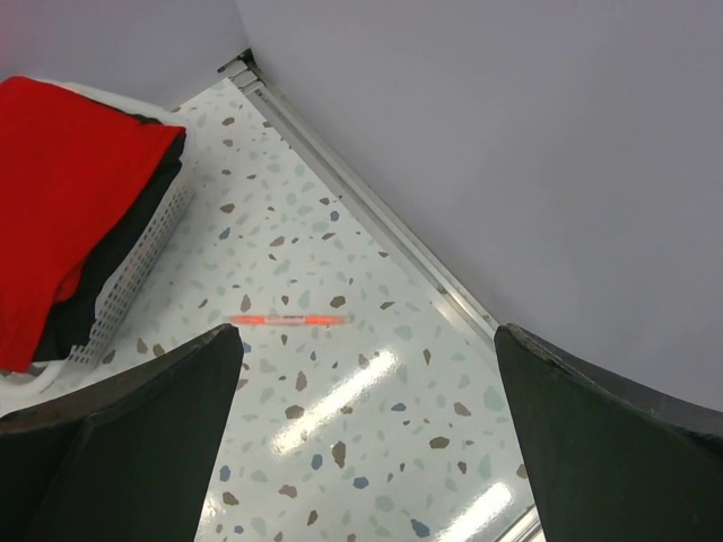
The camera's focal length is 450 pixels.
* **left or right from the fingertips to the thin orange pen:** left
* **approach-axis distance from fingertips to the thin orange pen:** 22.3 cm
